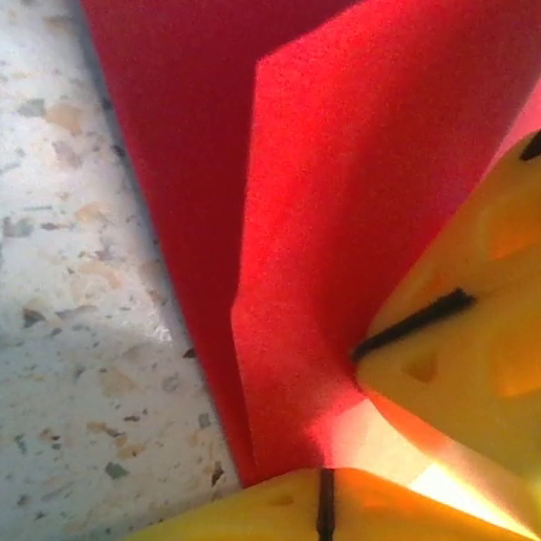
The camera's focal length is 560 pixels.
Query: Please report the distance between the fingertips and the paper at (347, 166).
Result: About 5.4 centimetres.
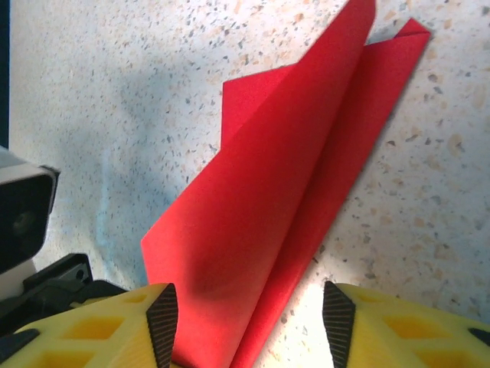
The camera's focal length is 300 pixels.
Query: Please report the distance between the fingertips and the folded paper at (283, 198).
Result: About 3.3 centimetres.
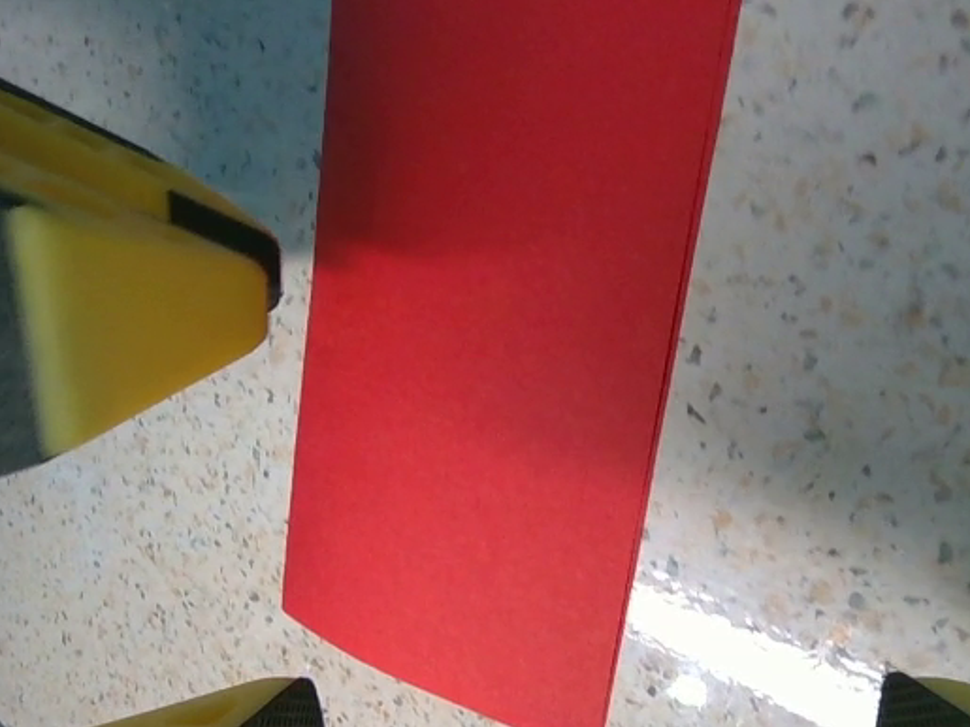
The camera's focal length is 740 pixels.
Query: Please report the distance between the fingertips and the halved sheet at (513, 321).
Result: About 8.2 centimetres.
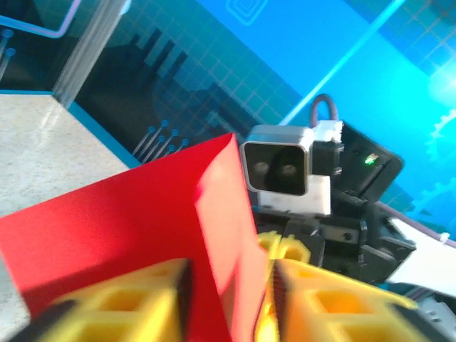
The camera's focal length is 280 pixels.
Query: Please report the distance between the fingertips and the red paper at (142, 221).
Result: About 3.4 centimetres.
